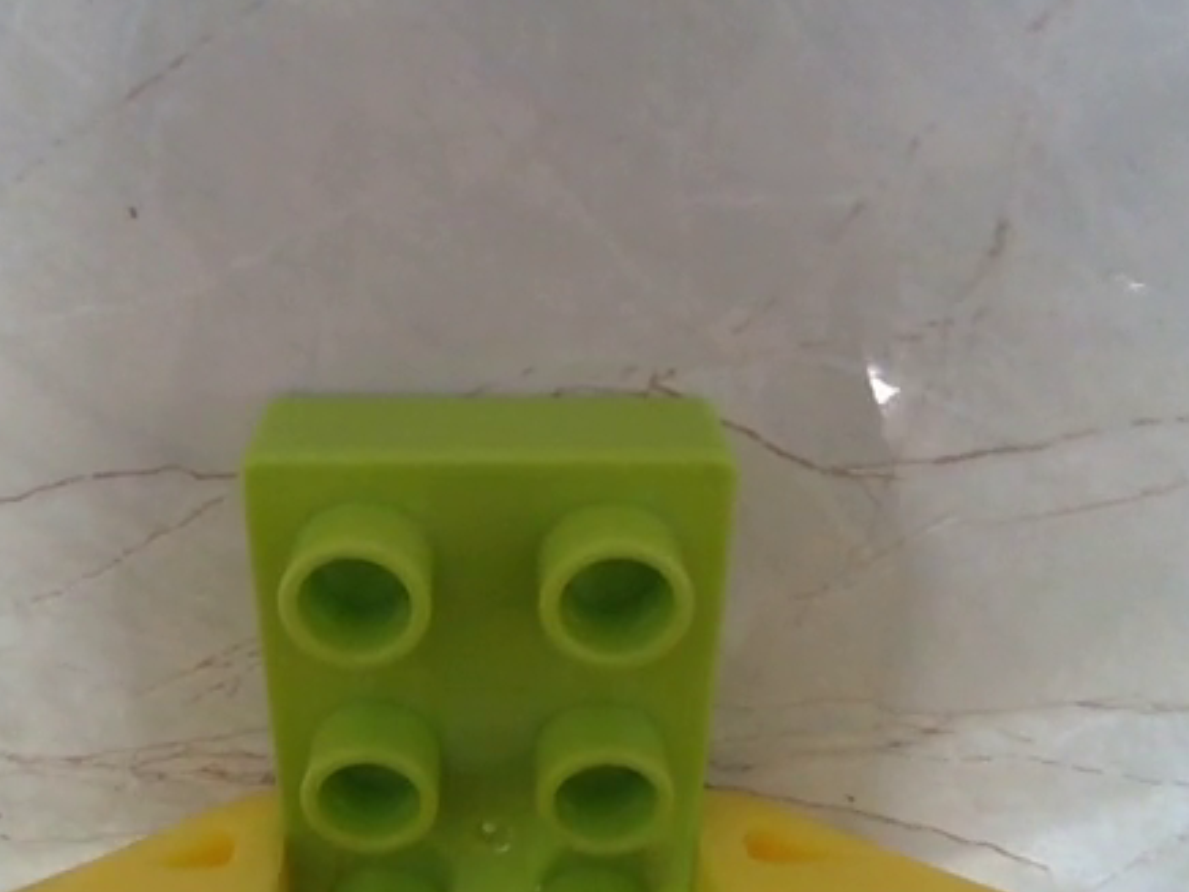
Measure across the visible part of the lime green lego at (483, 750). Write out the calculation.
Physical span ~ 3.1 cm
Endpoints: (276, 750), (704, 750)
Span in the image = 704 - 276 = 428 px
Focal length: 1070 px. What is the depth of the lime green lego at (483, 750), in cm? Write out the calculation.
Distance from the camera = focal length * physical span / span in the image = 1070 * 3.1 / 428 = 7.8 cm
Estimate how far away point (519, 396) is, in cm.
7.5
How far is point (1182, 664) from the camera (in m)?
0.083
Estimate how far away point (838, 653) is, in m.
0.084
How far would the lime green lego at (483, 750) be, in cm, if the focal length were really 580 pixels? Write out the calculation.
Distance from the camera = focal length * physical span / span in the image = 580 * 3.1 / 428 = 4.2 cm
